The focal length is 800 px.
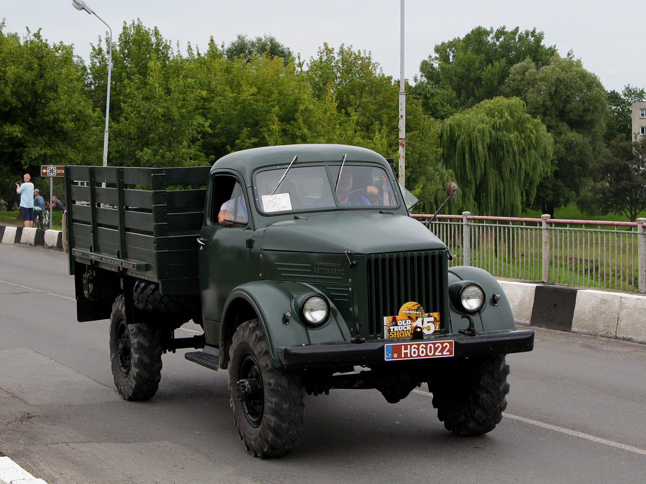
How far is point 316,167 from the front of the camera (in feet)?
22.1

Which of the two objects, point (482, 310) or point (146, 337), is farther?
point (146, 337)

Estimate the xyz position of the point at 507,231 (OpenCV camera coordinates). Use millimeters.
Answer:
(3160, -181, 13743)

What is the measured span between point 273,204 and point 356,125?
45.4 metres

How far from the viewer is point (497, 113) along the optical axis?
49782 millimetres

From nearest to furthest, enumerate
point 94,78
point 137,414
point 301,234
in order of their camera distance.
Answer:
point 301,234 → point 137,414 → point 94,78

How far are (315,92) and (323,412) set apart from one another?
4771 cm

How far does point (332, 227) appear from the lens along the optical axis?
5.94 metres

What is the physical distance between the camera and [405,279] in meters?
5.59

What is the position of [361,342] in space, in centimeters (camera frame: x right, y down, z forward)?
(26, 68, 539)

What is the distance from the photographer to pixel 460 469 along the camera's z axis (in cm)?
535

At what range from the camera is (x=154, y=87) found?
3732cm

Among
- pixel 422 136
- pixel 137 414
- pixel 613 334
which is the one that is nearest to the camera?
pixel 137 414

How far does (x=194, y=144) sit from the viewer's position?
1565 inches

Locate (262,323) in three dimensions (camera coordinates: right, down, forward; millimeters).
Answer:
(-416, 559, 5481)

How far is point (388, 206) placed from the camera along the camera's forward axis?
679 cm

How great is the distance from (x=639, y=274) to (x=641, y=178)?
67.6m

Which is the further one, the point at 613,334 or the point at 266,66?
the point at 266,66

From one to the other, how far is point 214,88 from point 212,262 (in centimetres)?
4109

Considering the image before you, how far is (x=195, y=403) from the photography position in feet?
24.7

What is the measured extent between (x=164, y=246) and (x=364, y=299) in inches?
88.7

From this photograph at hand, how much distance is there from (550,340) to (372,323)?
6.10 m

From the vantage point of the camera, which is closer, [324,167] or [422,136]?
[324,167]
